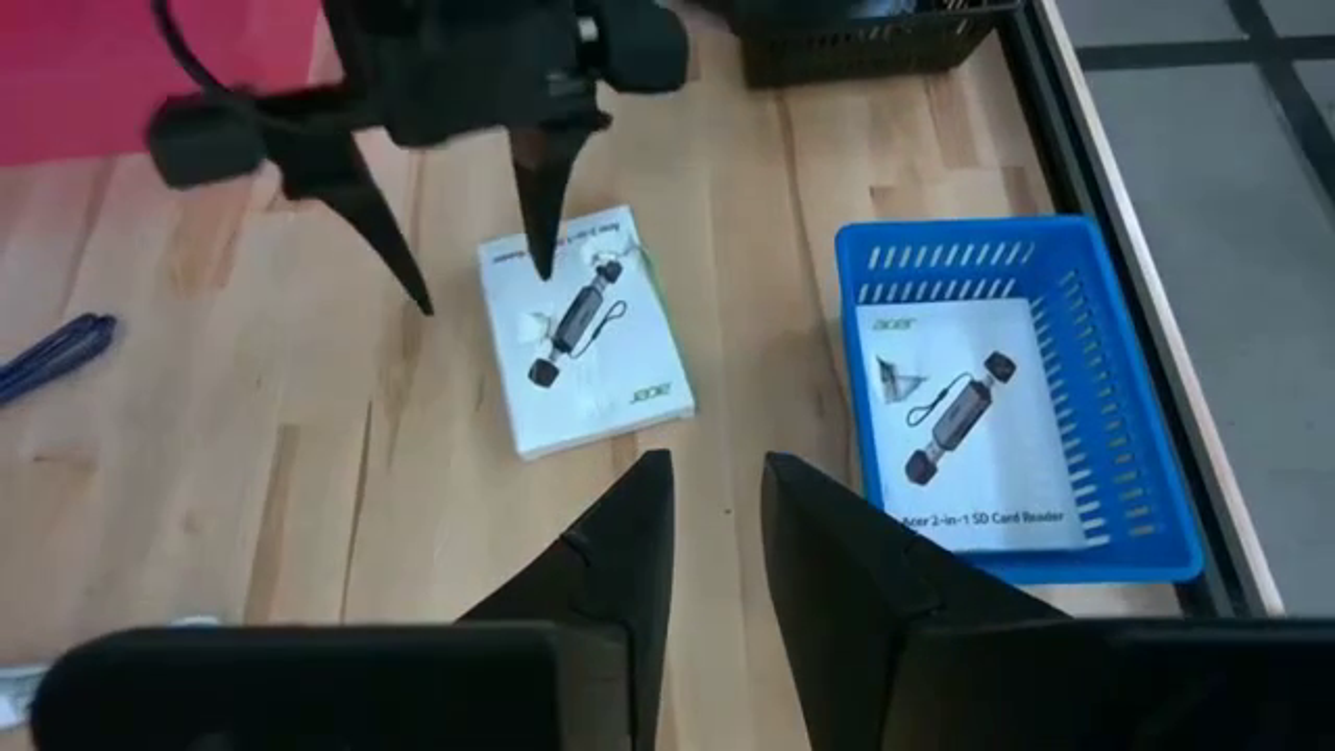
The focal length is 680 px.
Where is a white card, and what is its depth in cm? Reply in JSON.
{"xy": [580, 357], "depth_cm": 32.3}
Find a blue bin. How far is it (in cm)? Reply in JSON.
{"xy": [1139, 462], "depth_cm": 26.2}
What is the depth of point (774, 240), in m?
0.363
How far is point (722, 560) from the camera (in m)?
0.299
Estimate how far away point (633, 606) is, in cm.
6.2
